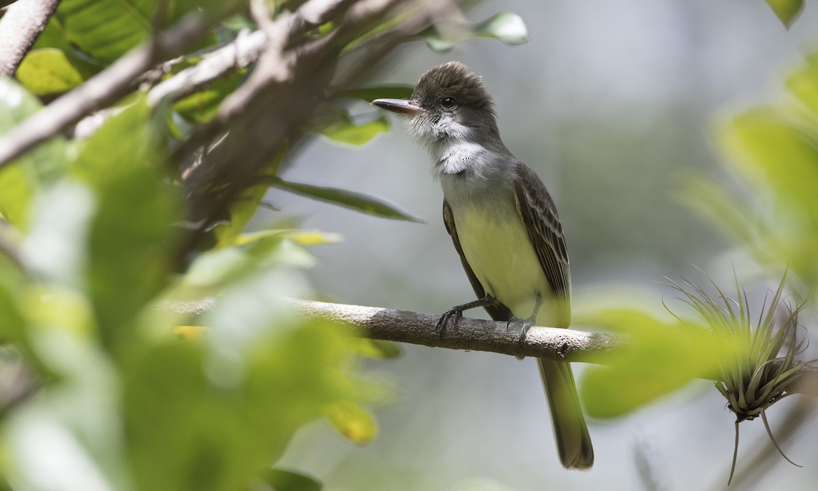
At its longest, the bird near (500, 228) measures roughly 18.0 cm.
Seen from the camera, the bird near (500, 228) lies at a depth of 50.8 cm.
